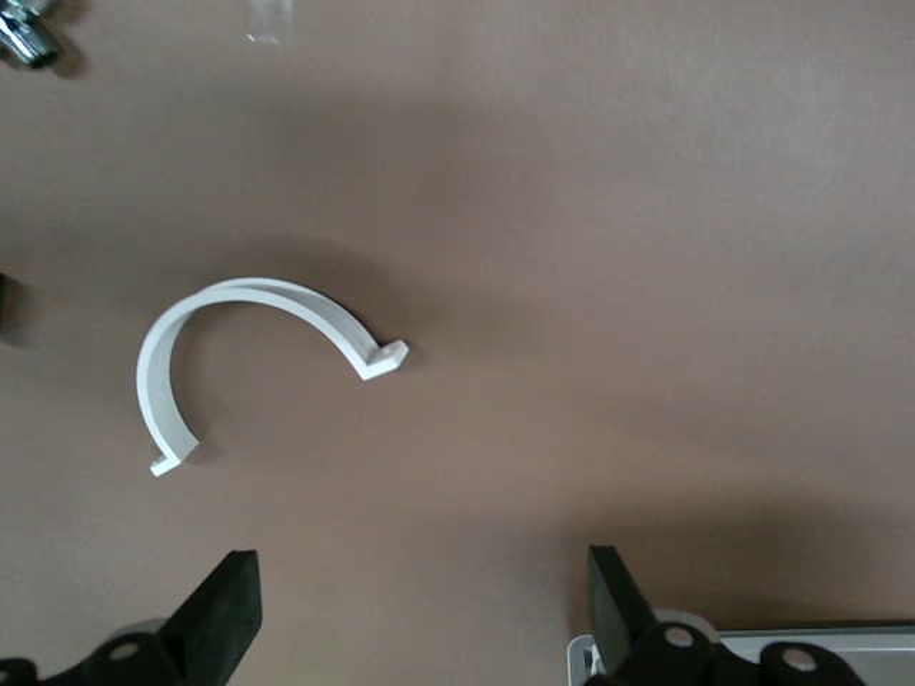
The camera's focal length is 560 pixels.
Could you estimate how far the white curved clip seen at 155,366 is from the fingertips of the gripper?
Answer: I estimate 272 millimeters.
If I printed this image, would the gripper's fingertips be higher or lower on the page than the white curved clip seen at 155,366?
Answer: The gripper's fingertips are lower in the image.
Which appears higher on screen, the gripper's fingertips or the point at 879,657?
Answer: The gripper's fingertips are higher in the picture.
